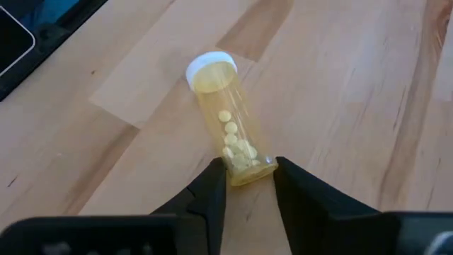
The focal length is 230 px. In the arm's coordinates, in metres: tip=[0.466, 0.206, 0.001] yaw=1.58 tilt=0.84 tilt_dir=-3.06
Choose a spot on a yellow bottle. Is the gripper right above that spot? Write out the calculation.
Yellow bottle: at (228, 126)
Where the gripper would land: (253, 166)
Offset right in the image ≈ -0.013 m
Offset up in the image ≈ 0.023 m
Image right, in the arm's axes = (cos(yaw), sin(yaw)) = (cos(1.58), sin(1.58)) = (-0.009, 1.000)
Image up, in the arm's axes = (-sin(yaw), cos(yaw)) = (-1.000, -0.009)
Move = offset right × image right + offset up × image up = -0.013 × (-0.009, 1.000) + 0.023 × (-1.000, -0.009) = (-0.023, -0.013) m
New position = tip + move = (0.466, 0.206) + (-0.023, -0.013) = (0.443, 0.193) m
Length of the move = √((-0.023)² + (-0.013)²) = 0.026 m
Lined up (within 0.02 m)? 0.026 ≥ 0.02, so no
